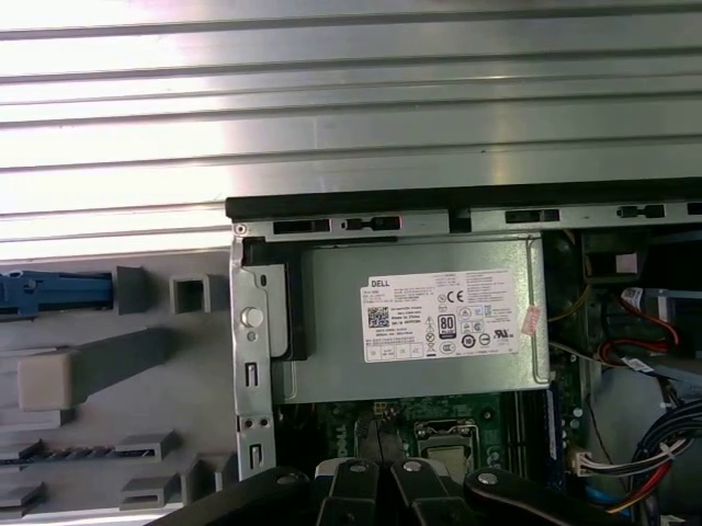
How long is the white sticker at (444, 315) physically? [centimeters] Round it. Don't use digits.
eight centimetres
For my lab report, what is the width of the white sticker at (444, 315)? [centimeters] Round it. Don't use digits.
four centimetres
